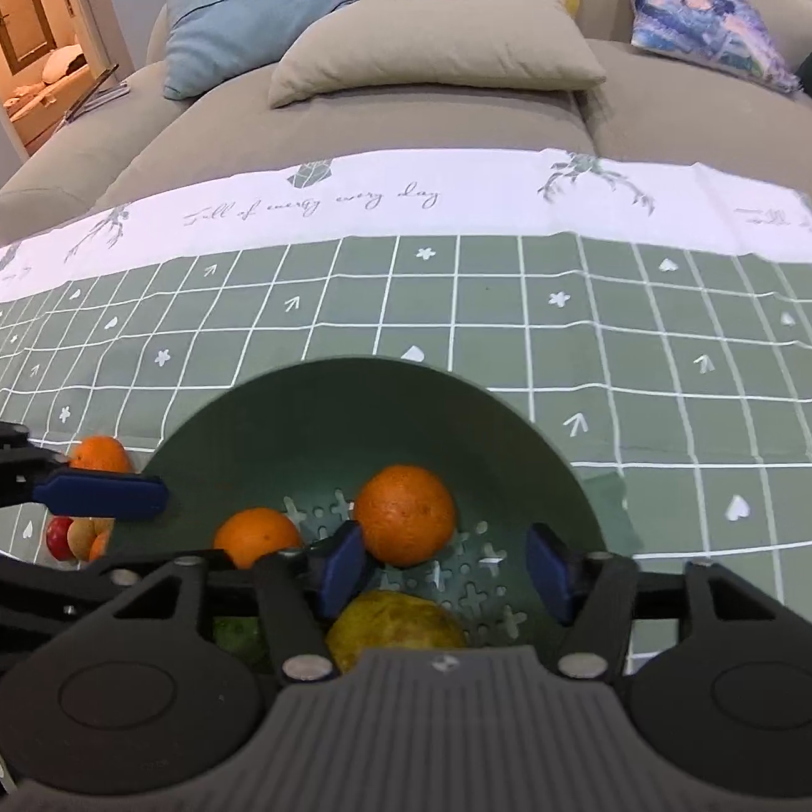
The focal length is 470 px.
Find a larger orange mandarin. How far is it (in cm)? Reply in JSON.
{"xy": [404, 513], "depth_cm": 19.5}
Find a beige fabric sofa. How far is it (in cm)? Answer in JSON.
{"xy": [390, 125], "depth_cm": 45.7}
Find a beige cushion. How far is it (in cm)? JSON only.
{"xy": [435, 60], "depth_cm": 44.8}
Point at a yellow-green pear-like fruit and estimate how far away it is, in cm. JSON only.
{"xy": [397, 628], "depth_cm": 15.7}
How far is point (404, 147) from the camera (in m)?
0.434
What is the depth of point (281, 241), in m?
0.363
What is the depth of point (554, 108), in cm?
48.3
